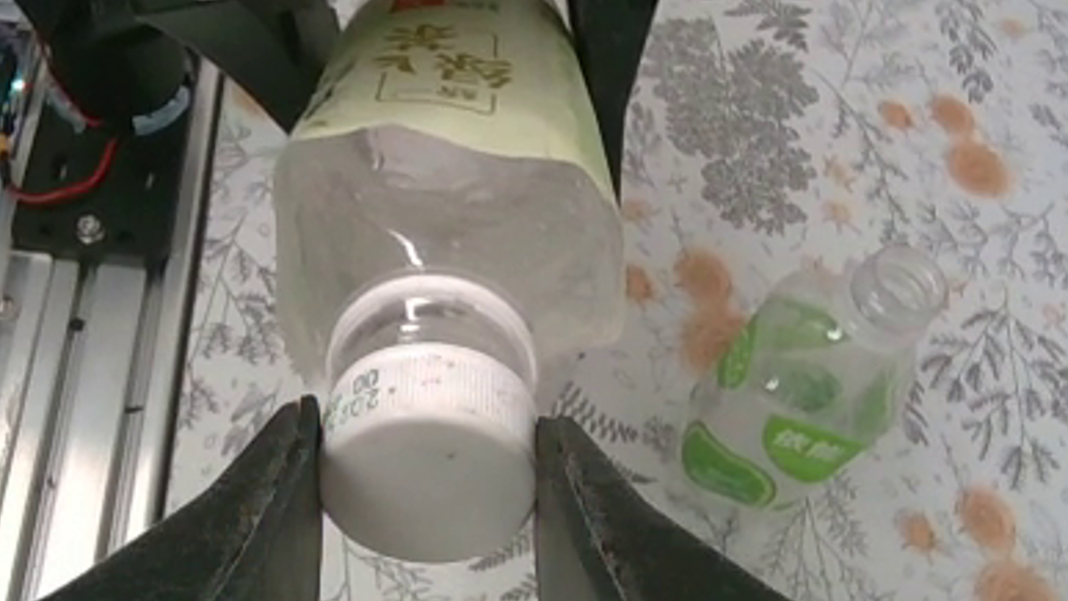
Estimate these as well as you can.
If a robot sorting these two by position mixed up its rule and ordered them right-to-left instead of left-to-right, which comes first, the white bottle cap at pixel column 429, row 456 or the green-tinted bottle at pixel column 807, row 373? The green-tinted bottle.
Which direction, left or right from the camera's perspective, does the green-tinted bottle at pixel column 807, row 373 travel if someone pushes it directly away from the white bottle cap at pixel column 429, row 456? Right.
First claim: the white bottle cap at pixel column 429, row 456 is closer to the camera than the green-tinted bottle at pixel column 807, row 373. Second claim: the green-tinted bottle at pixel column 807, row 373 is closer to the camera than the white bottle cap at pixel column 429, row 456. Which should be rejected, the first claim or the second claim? The second claim.
